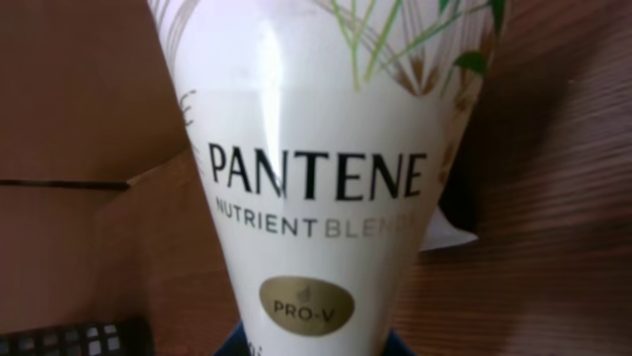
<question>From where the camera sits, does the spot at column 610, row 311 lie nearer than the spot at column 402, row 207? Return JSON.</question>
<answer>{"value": false}</answer>
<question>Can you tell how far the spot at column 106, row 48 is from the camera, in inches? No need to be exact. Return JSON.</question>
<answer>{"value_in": 9}</answer>
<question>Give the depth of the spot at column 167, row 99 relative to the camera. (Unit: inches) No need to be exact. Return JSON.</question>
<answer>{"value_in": 13}</answer>
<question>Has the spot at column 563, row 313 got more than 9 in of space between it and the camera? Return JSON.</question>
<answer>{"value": false}</answer>
